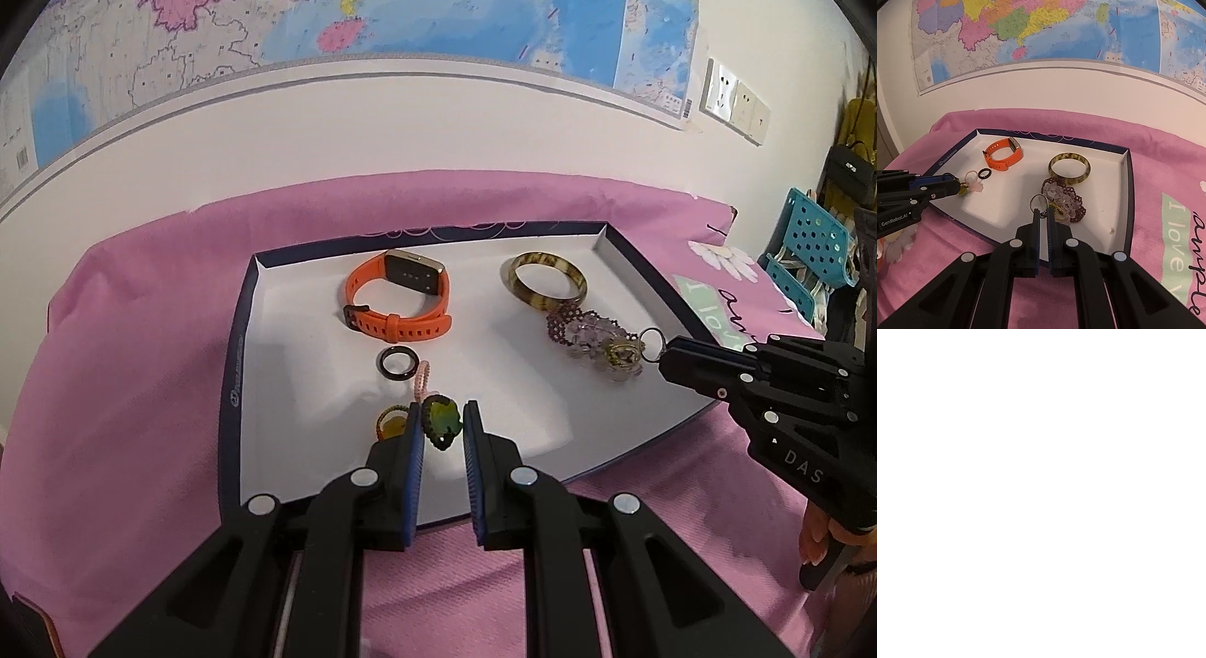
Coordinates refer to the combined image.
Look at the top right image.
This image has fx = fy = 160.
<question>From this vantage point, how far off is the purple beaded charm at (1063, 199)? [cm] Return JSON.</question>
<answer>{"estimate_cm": 17.5}</answer>
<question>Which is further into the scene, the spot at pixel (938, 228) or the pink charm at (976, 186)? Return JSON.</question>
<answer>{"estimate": "pink charm at (976, 186)"}</answer>
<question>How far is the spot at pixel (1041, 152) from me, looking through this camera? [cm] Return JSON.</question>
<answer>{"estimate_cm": 26.6}</answer>
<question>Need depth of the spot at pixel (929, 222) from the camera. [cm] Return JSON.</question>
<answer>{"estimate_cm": 17.2}</answer>
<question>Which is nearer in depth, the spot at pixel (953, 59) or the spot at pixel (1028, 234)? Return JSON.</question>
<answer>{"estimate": "spot at pixel (1028, 234)"}</answer>
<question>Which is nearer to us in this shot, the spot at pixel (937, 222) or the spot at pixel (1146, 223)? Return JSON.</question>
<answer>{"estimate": "spot at pixel (1146, 223)"}</answer>
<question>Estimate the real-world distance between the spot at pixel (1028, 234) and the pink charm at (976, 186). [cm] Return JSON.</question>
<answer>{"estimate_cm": 15.6}</answer>
